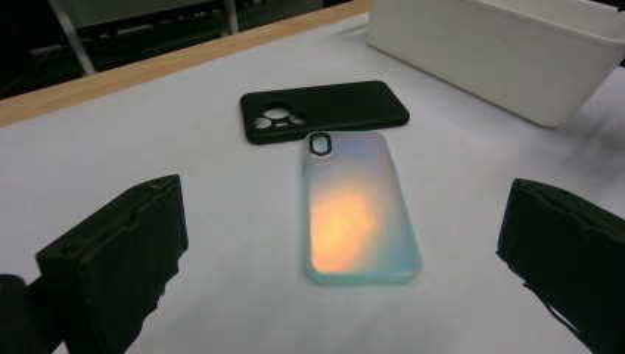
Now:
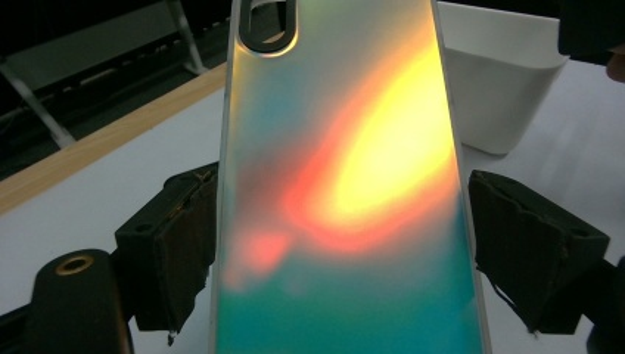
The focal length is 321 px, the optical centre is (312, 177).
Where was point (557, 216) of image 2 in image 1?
on the gripper
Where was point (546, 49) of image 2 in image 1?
[613, 38]
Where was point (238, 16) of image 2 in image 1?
moved
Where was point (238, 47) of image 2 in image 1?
moved
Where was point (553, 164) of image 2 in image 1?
[599, 143]
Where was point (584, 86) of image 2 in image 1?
out of view
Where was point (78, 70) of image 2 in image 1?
[121, 17]
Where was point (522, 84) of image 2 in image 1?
[592, 57]
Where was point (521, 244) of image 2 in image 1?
on the gripper
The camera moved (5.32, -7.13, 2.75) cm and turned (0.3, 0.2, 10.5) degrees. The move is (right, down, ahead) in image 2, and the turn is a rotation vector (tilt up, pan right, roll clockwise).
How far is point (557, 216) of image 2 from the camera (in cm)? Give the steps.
Same point in image 1: it moves with the camera, so can't triangulate
Depth by eye ≈ 6.8 cm
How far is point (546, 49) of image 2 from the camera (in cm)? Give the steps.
Same point in image 1: (613, 38)
Lens distortion: small
With the camera's turn undone = (613, 38) rotated by (-0.3, -0.2, -10.5) degrees = (580, -12)
Disparity in y = -12 - 49 = -61 px
Pixels from centre = -12 - 177 = -189 px
Depth = (focal length * move down - pixels from centre * move ahead) / disparity = (321 * (-7.13) - (-189) * 2.75) / (-61) = (-2288.73 - (-519.75)) / (-61) = -1768.98 / (-61) = 29.0 cm
